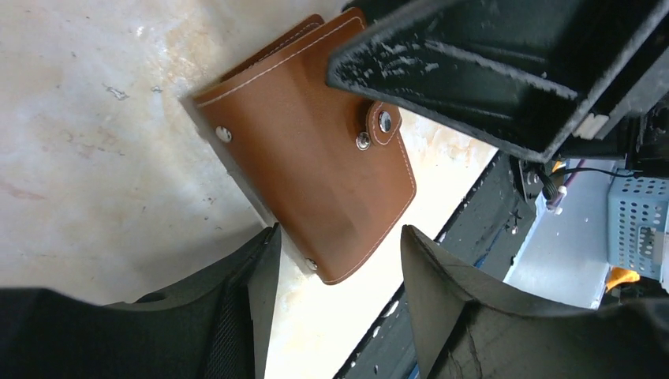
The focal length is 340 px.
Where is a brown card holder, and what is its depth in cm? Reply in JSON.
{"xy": [321, 159], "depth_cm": 14.6}
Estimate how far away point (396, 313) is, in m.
0.228
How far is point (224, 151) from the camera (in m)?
0.134
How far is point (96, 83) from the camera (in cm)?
10.4
